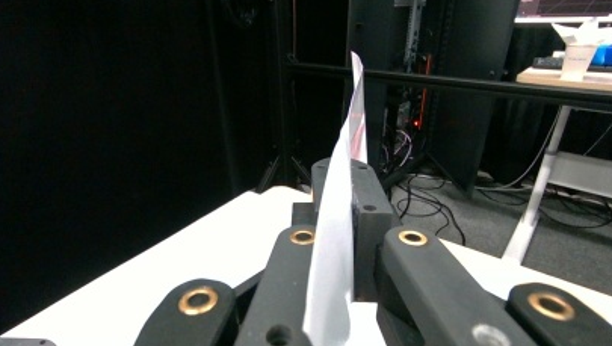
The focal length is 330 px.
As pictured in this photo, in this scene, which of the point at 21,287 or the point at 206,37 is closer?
the point at 21,287

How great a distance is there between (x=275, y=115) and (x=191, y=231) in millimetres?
983

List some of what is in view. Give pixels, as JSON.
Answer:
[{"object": "packet", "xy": [334, 242]}]

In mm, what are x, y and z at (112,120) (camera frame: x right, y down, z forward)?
(-576, -157, 981)

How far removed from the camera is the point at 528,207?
1459 millimetres

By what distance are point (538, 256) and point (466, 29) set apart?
1051 millimetres

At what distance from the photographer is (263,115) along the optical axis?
1505 mm

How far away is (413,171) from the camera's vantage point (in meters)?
2.027

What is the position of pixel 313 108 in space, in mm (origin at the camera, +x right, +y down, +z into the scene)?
(34, -287, 1456)

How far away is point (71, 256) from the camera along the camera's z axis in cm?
98.0

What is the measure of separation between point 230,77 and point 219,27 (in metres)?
0.185

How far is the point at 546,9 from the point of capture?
1.162m

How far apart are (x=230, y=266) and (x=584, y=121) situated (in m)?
1.709

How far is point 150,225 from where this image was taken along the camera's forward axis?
116.7 cm

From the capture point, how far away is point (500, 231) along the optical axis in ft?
4.993

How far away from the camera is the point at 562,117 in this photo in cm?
124.8

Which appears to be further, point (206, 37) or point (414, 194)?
point (414, 194)

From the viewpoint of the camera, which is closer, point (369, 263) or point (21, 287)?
point (369, 263)
